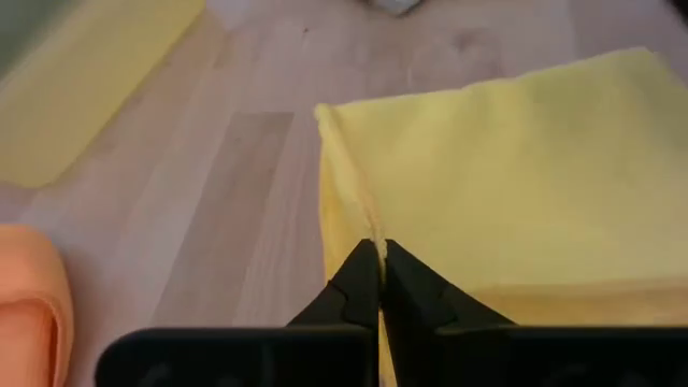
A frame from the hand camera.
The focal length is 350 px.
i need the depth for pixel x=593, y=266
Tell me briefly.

Close to 0.155m.

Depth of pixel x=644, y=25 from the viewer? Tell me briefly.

Around 0.230m.

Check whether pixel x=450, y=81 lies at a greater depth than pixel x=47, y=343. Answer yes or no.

Yes.

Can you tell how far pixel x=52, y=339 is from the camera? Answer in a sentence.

Pixel x=52, y=339 sits about 0.179m away.

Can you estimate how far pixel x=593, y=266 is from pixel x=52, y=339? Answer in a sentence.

The distance is about 0.269m.

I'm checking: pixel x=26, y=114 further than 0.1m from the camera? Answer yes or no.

Yes.

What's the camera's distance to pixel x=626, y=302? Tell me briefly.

Roughly 0.147m from the viewpoint.

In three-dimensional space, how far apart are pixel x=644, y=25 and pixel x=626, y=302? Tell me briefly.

Roughly 0.197m in a straight line.

